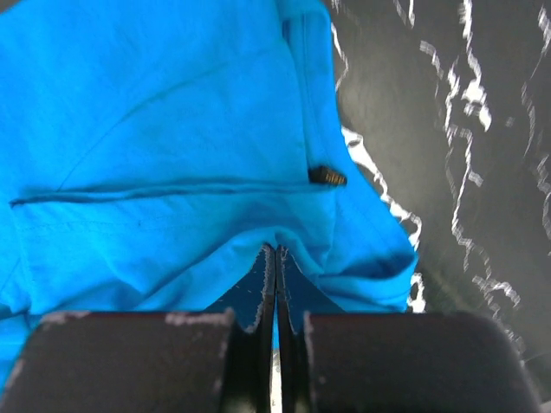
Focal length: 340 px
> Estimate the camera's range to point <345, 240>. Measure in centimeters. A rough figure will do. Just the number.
19
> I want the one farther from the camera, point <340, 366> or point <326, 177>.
point <326, 177>
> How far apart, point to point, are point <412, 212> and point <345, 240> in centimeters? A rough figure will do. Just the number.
4
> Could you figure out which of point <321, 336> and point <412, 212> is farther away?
point <412, 212>
